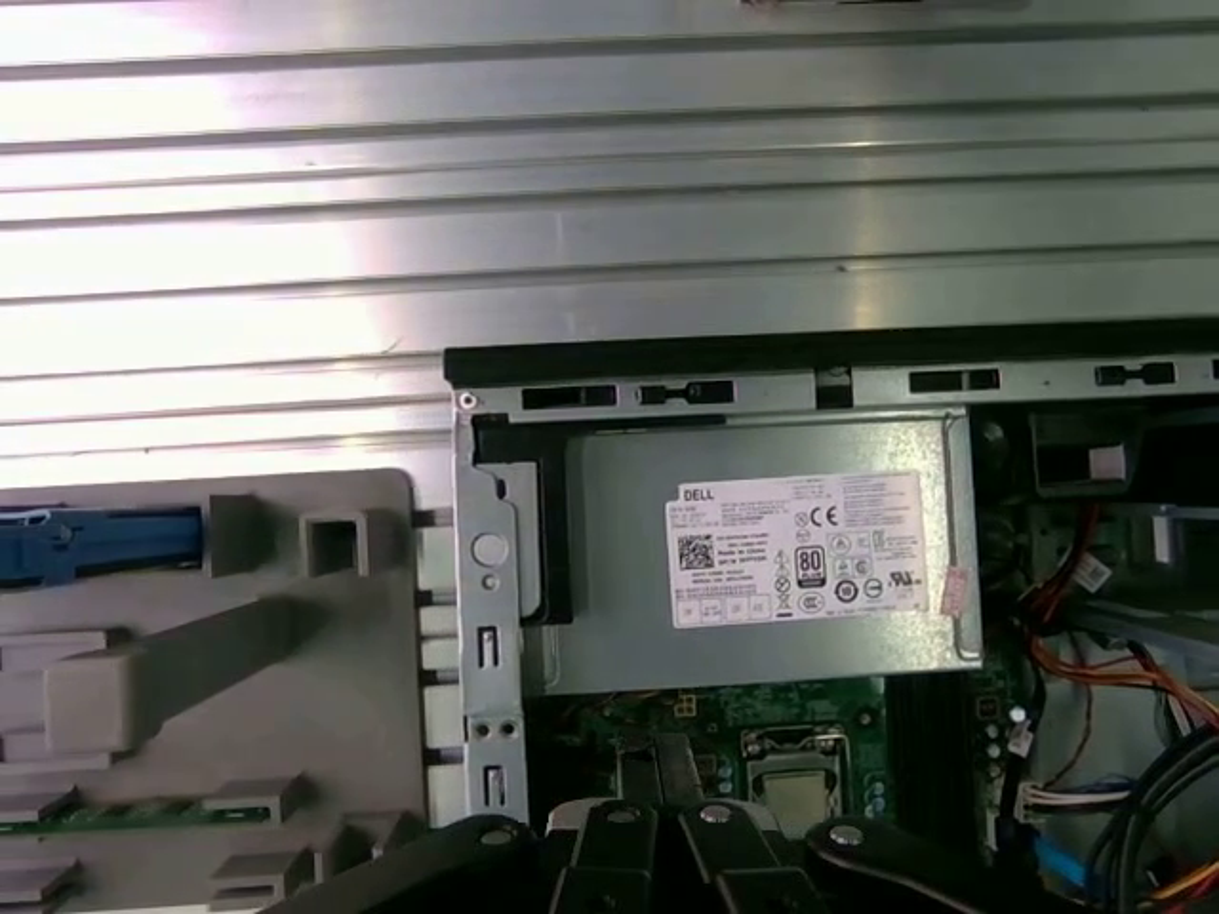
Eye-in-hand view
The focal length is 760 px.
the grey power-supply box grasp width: 7.6 cm.
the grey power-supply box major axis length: 12.0 cm.
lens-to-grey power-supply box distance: 22.4 cm.
